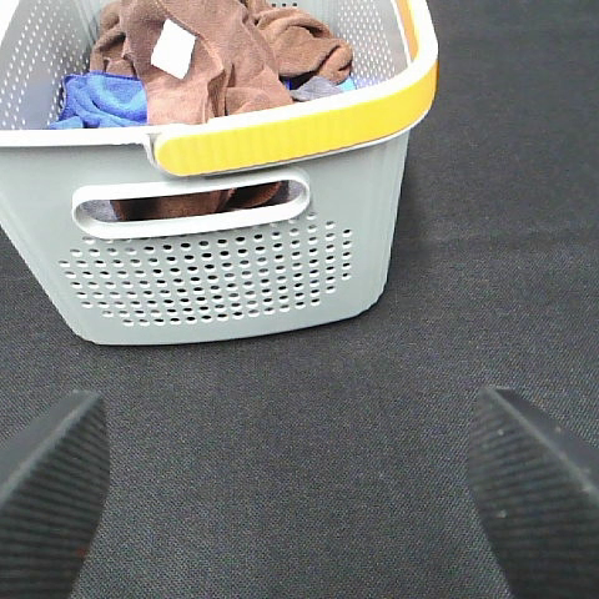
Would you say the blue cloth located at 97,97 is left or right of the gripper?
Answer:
Left
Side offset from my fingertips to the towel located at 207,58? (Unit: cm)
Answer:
Left: 5.4 centimeters
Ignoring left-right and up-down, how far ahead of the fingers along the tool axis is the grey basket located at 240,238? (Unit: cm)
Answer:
22.7 centimeters
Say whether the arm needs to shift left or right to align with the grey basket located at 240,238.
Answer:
Left
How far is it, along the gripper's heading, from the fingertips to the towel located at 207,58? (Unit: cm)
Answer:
38.5 centimeters
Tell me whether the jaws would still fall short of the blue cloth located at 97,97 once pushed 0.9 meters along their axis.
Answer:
No
